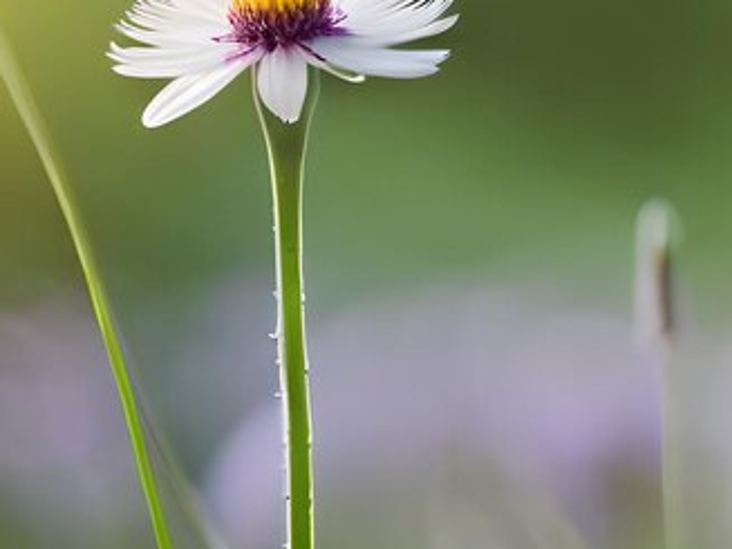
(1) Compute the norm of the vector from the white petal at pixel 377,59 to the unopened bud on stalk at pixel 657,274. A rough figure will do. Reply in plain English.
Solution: It comes to 2 in.
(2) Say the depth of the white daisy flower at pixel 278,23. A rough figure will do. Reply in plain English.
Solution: 11 in from the camera.
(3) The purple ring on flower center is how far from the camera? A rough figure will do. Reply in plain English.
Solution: 11 in.
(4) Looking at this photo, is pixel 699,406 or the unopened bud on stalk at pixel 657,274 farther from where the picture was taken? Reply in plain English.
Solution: Pixel 699,406 is further.
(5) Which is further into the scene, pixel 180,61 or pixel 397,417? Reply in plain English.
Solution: That's pixel 397,417.
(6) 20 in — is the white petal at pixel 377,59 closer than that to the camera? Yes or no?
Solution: yes
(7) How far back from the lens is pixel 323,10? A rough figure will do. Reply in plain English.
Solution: Estimated at 11 in.
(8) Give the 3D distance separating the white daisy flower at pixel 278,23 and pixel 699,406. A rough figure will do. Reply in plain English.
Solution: They're about 9 in apart.
